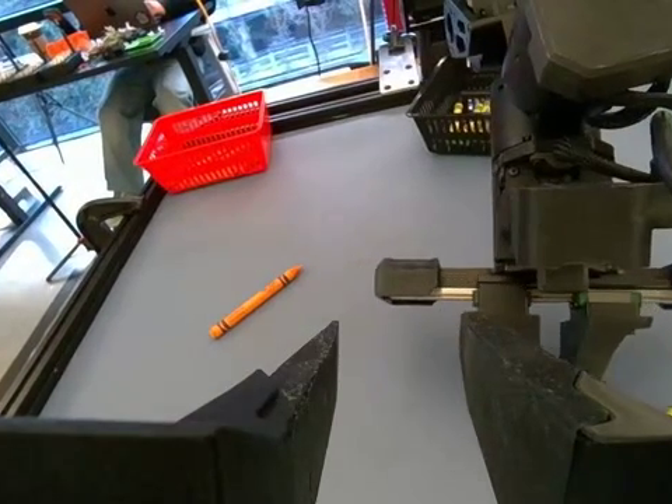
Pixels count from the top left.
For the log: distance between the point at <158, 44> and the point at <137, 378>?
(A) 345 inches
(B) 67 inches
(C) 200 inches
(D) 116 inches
B
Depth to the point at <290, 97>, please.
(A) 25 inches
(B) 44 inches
A
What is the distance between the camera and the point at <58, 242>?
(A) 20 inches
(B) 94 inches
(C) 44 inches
B
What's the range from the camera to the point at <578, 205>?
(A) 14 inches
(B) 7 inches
B
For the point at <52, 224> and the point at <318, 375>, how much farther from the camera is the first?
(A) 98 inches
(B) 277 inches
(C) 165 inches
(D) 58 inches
A
